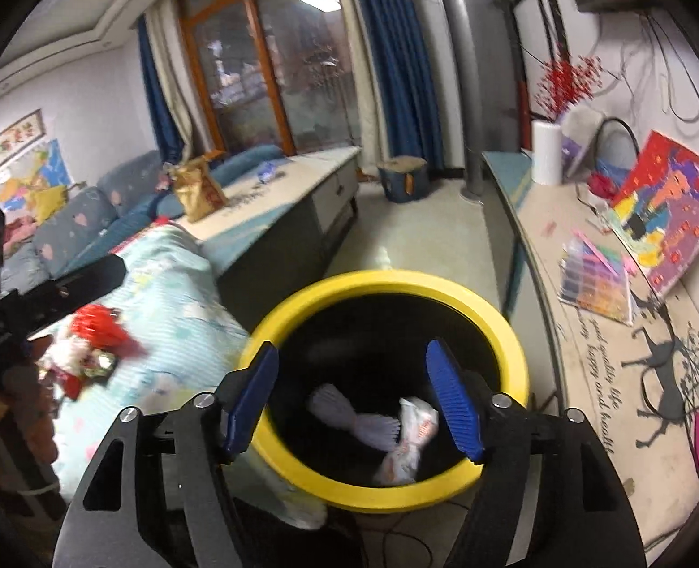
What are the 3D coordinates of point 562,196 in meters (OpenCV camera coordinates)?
(0.591, -0.241, 0.570)

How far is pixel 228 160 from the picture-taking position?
6.077 ft

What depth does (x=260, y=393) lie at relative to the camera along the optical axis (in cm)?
8.9

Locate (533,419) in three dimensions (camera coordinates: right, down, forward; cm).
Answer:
(5.8, 4.3, 6.5)

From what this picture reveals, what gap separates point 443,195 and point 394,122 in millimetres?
616

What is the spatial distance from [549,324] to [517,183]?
552mm

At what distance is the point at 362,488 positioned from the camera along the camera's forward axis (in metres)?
0.151

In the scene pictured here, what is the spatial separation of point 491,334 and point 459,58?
1599 millimetres

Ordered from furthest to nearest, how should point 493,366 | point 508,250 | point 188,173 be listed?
point 188,173 → point 508,250 → point 493,366

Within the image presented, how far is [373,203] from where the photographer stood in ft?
5.791

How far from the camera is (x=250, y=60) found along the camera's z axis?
1.783 m

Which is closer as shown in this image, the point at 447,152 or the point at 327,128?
the point at 447,152

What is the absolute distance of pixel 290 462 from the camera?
0.556 ft

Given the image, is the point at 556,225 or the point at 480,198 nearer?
the point at 556,225

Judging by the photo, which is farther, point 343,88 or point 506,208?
point 343,88

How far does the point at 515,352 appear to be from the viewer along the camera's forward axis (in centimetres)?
21.8

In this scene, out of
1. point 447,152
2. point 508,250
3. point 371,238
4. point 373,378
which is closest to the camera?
point 373,378

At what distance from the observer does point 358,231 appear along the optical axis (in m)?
1.511

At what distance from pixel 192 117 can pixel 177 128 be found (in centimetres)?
21.3

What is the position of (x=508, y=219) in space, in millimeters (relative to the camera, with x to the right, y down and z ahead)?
(394, -158, 591)

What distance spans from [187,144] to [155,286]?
254.9cm

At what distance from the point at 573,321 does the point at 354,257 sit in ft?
3.555

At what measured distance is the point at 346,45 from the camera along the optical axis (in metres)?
1.590
